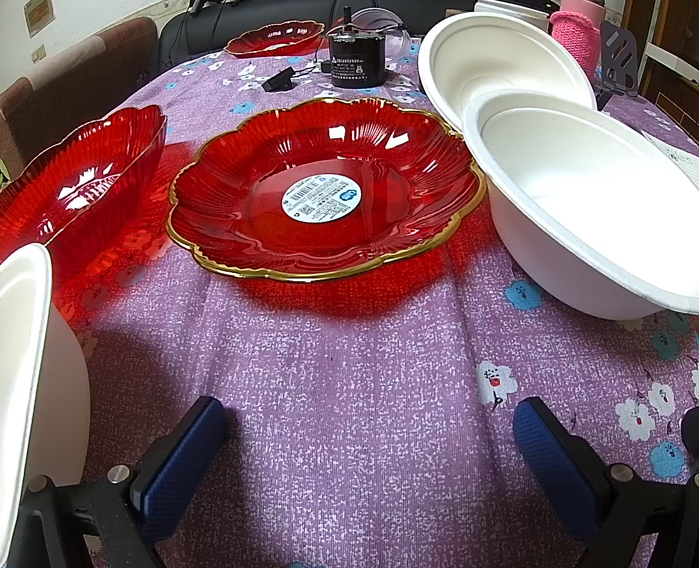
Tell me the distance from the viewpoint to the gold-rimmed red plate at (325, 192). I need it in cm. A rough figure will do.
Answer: approx. 18 centimetres
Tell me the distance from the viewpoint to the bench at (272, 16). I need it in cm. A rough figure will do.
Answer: approx. 102 centimetres
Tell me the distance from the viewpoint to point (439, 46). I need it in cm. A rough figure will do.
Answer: approx. 19 centimetres
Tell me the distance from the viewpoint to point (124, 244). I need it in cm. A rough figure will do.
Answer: approx. 17 centimetres
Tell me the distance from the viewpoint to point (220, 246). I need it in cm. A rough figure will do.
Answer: approx. 14 centimetres
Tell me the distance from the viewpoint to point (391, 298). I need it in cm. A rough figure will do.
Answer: approx. 14 centimetres
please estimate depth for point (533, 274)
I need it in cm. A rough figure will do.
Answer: approx. 13 centimetres
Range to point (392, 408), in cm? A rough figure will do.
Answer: approx. 11 centimetres
